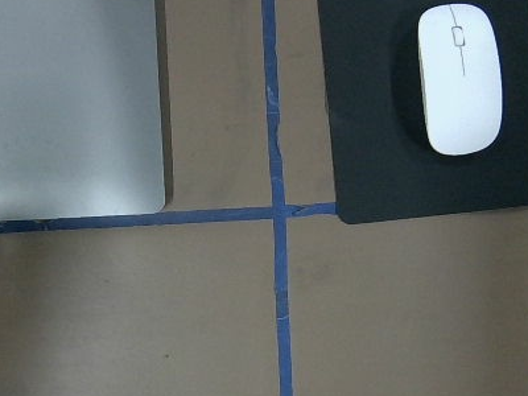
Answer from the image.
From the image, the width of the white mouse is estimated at 60 millimetres.
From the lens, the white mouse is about 442 millimetres away.
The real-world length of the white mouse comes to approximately 109 millimetres.
